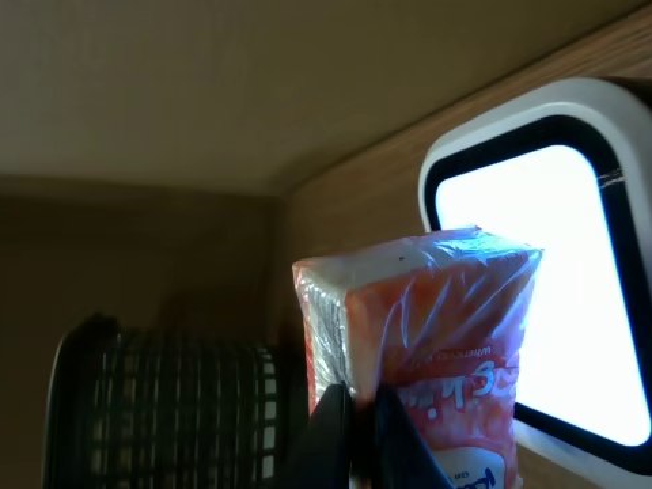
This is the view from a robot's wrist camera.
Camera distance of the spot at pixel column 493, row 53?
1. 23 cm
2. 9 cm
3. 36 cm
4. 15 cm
1
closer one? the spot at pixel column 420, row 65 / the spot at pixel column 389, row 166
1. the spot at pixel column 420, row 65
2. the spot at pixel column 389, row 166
1
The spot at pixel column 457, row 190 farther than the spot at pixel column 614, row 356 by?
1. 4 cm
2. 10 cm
1
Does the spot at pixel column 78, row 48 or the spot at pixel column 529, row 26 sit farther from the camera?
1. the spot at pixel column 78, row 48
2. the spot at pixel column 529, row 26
1
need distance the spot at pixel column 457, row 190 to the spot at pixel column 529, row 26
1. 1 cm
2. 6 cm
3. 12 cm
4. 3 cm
3
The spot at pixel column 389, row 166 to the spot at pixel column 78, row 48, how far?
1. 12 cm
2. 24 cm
2
